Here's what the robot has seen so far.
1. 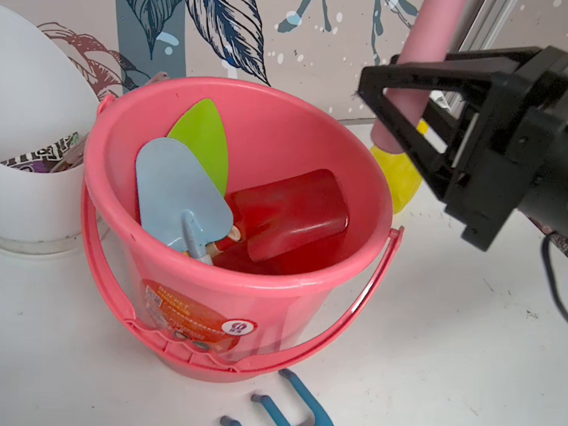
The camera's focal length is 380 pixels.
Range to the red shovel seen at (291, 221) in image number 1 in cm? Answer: 32.8 cm.
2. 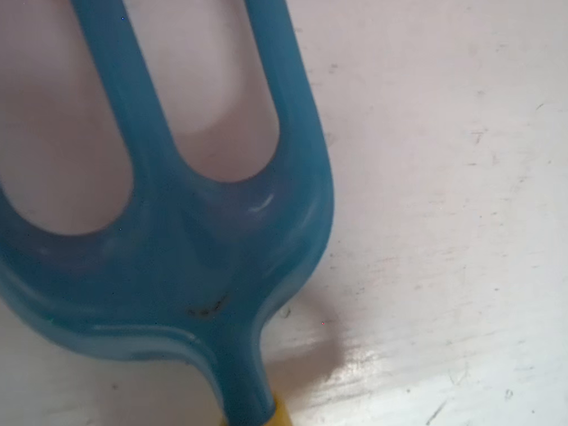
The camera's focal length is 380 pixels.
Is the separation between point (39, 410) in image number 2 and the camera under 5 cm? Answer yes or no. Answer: No.
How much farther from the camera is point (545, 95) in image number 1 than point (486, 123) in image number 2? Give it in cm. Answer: 3.7 cm.
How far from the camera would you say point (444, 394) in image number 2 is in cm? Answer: 12.3 cm.
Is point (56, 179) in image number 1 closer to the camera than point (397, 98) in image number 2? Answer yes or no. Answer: No.
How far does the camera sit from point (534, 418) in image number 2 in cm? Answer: 13.2 cm.
